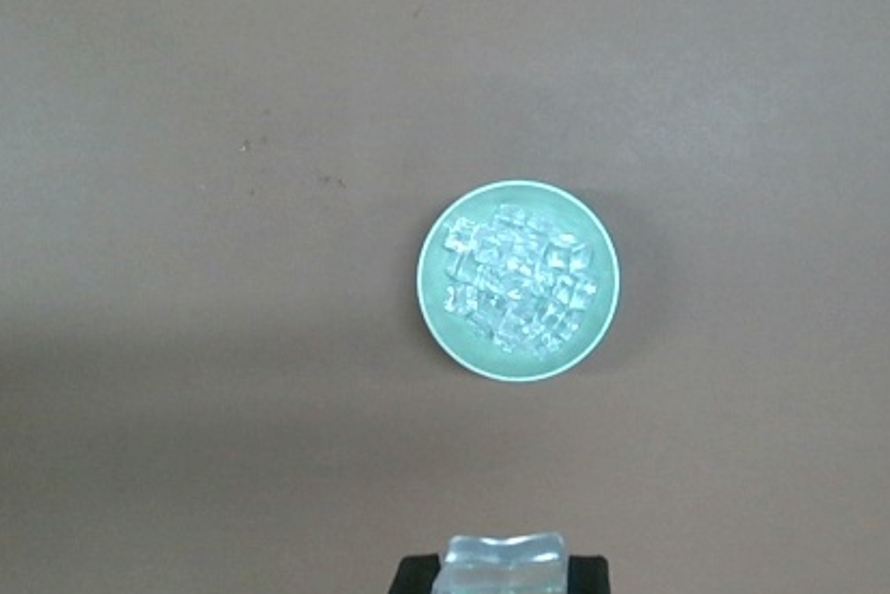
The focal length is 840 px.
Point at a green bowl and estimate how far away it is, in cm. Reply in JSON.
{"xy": [463, 343], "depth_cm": 57.5}
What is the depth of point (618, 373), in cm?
61.2
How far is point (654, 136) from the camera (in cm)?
59.2
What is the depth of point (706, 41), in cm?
58.5
